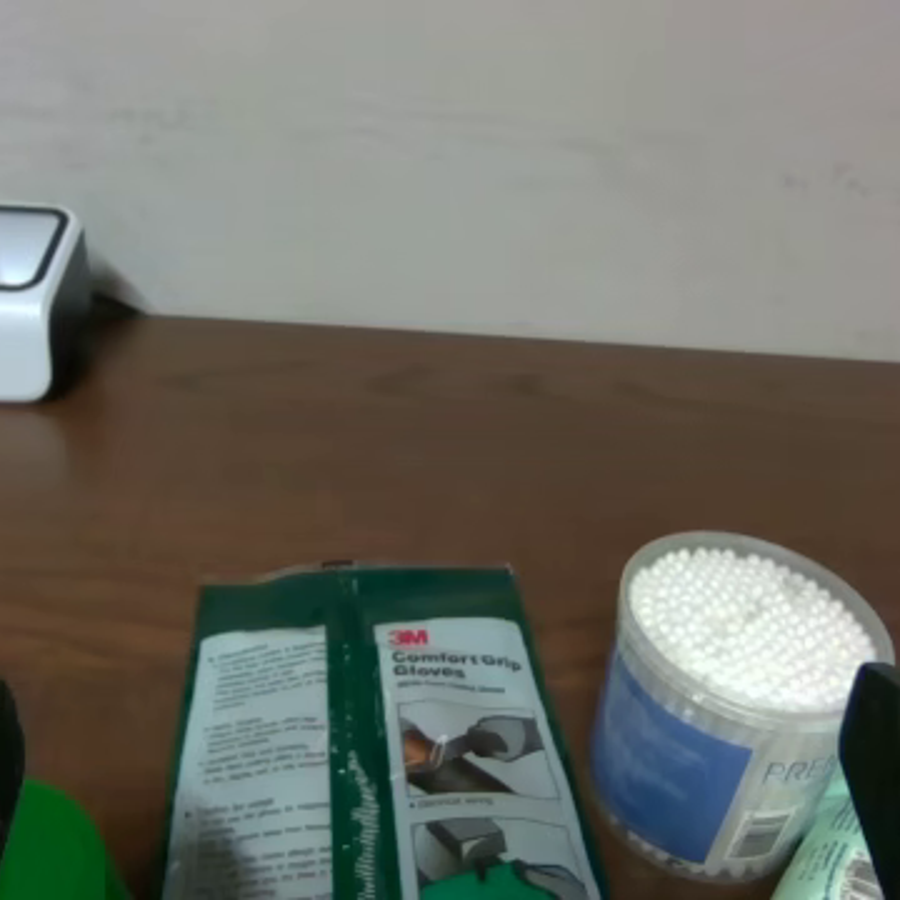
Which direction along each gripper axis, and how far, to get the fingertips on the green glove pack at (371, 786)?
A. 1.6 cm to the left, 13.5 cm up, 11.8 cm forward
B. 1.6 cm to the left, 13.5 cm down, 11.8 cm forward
B
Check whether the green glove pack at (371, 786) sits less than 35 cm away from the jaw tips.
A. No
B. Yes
B
